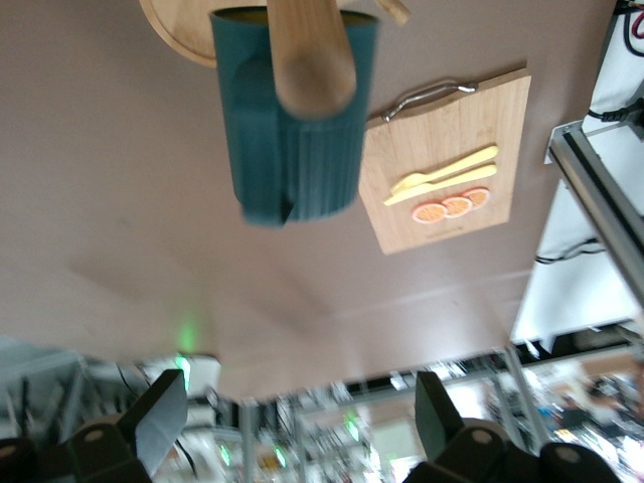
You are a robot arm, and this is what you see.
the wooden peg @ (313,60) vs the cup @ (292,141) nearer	wooden peg
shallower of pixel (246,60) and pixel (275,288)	pixel (246,60)
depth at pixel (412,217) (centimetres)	67.3
